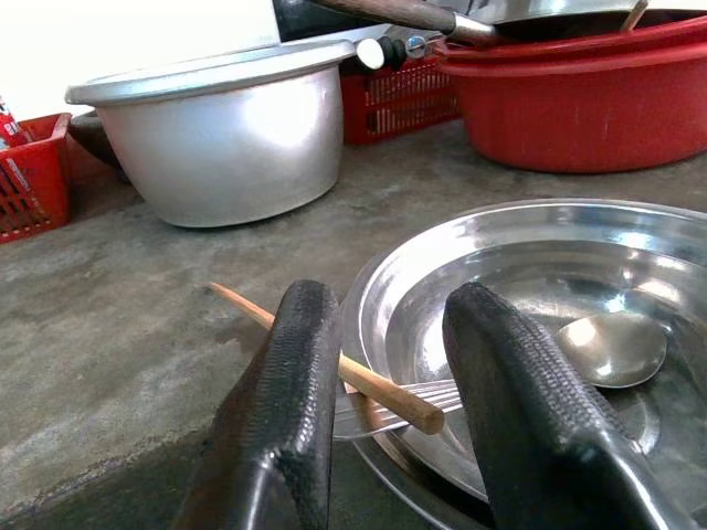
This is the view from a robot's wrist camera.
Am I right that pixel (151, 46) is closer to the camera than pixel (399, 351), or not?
no
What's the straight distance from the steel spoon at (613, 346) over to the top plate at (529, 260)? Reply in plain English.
About 0.048 meters apart.
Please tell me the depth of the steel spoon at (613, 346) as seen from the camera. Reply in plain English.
The steel spoon at (613, 346) sits about 0.170 meters away.
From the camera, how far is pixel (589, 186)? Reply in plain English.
Pixel (589, 186) sits about 0.338 meters away.
